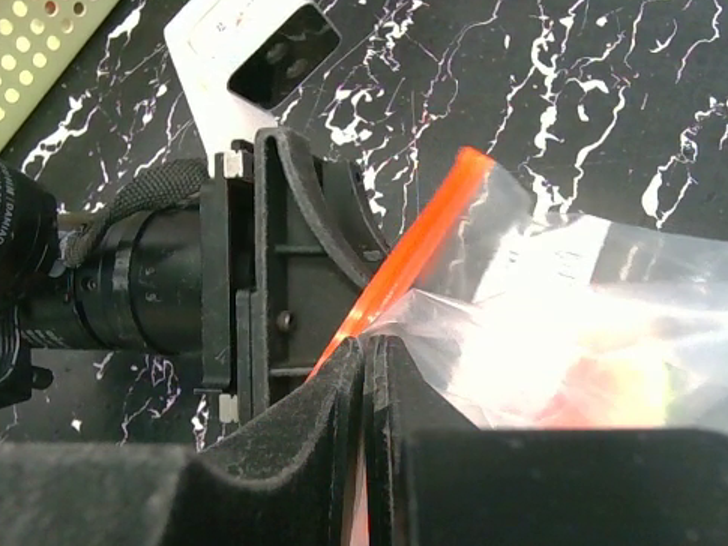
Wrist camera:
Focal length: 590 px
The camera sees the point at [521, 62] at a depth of 35.7 cm.
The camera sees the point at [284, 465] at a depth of 7.3 cm.
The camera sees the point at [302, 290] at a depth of 19.8 cm.
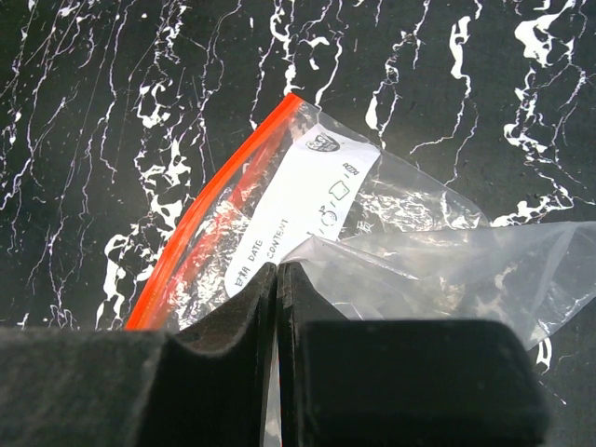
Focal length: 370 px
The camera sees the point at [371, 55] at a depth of 28.4 cm.
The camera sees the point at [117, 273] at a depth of 28.6 cm.
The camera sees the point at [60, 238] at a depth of 29.9 cm.
